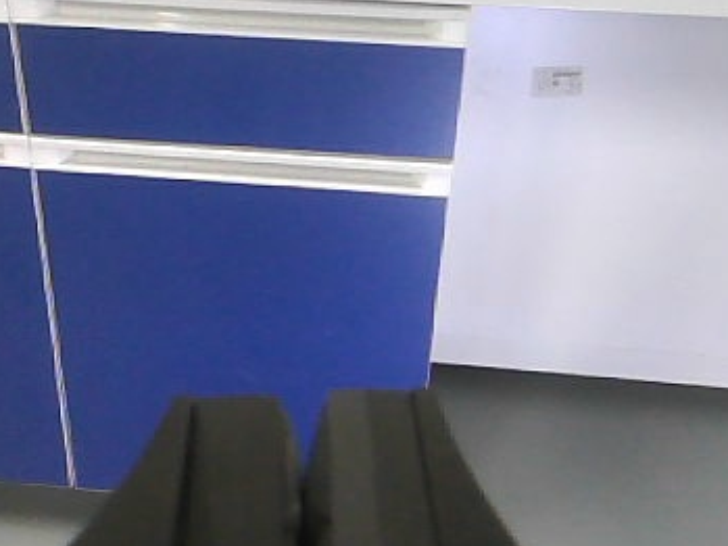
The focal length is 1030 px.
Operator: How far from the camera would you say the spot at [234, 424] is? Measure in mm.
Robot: 105
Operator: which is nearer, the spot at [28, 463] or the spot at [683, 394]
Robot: spot at [28, 463]
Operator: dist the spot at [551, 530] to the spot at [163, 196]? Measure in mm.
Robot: 644
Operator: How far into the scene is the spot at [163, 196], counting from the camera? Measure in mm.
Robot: 941
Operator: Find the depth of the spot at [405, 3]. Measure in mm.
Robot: 826
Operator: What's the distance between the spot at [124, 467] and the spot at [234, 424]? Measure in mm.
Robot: 1092
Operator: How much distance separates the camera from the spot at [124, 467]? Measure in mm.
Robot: 1147
